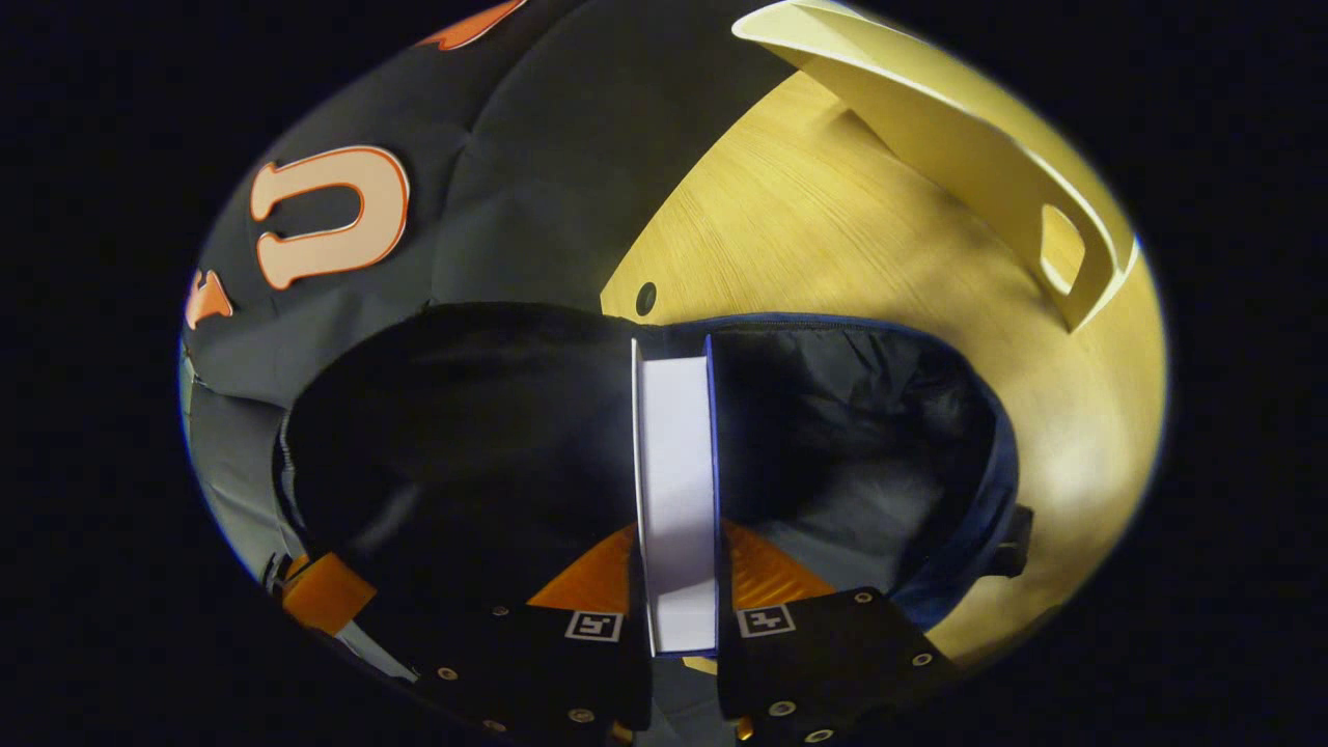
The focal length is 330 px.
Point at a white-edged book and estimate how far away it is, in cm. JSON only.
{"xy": [676, 467], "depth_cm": 13.8}
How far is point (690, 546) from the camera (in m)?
0.123
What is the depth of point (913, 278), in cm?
18.0
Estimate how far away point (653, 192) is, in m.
0.422
